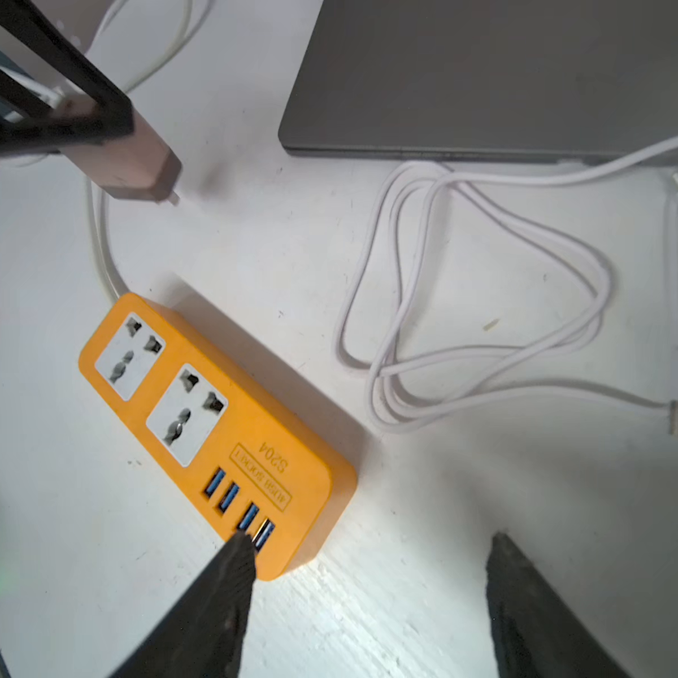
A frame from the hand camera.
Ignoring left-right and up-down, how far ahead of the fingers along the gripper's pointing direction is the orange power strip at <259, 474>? 5.2 cm
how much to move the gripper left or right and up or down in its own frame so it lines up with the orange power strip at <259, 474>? 4.3 cm left / 2.8 cm down
